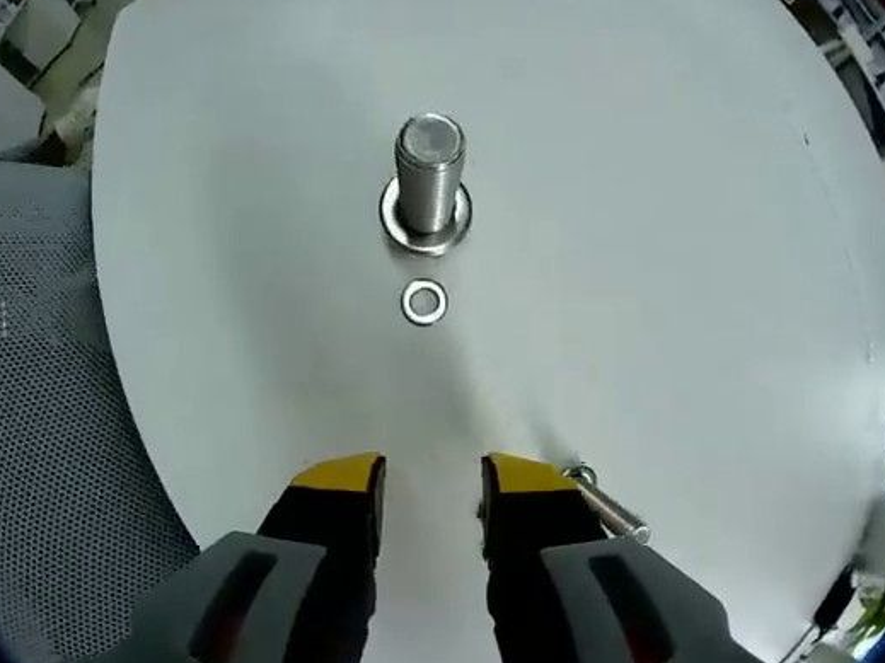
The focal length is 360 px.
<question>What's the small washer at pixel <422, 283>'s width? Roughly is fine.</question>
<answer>About 2 cm</answer>
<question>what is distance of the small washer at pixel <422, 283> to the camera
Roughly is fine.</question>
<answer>About 15 cm</answer>
